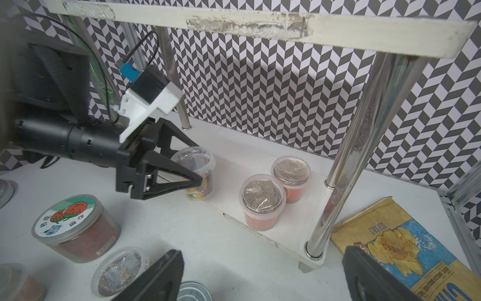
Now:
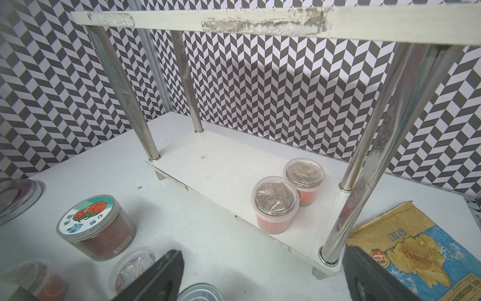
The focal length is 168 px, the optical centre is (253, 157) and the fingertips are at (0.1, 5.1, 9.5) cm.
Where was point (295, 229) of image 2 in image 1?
[282, 226]
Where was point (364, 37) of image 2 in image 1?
[342, 44]
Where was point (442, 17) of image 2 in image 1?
[410, 30]
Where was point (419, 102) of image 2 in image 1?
[392, 105]
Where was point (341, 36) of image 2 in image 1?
[322, 43]
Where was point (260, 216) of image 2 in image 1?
[248, 214]
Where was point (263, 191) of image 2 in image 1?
[251, 189]
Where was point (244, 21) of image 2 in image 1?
[229, 22]
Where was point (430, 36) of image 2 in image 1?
[400, 47]
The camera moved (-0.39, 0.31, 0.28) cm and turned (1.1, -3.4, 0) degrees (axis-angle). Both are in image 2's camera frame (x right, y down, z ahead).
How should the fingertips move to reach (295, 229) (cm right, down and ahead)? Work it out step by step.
Match in image 1: (282, 226)
Lens distortion: small
Corrected for the turn = (282, 226) rotated by (-1.1, 3.4, 0) degrees = (293, 231)
Shift in x = 293 − 295 = -2 px, too small to triangulate
Depth by eye ≈ 30.1 cm
Right of the camera ≈ 7.5 cm
Down from the camera ≈ 12.0 cm
Offset = (right, down, depth) − fingertips = (7.5, 12.0, 30.1) − (0.1, 5.1, 9.5) = (7.4, 6.9, 20.6) cm
Is that point where the fingertips would close? no
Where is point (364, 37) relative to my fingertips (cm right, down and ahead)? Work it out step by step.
Match in image 1: (342, 44)
Lens distortion: small
Corrected for the turn = (342, 44) rotated by (-1.1, 3.4, 0) degrees = (354, 45)
Shift in x = 354 − 364 = -10 px
Pixels from centre = 354 − 253 = 101 px
Depth = (focal length × move right − pixels from centre × move ahead) ÷ shift = (168 × (-0.39) − 101 × 0.28) ÷ (-10) = (-65.52 − 28.28) ÷ (-10) = -93.8 ÷ (-10) = 9.4 cm
Right of the camera ≈ 6.1 cm
Down from the camera ≈ -6.3 cm
Offset = (right, down, depth) − fingertips = (6.1, -6.3, 9.4) − (0.1, 5.1, 9.5) = (6.0, -11.4, -0.1) cm
Is that point where the fingertips would close? no
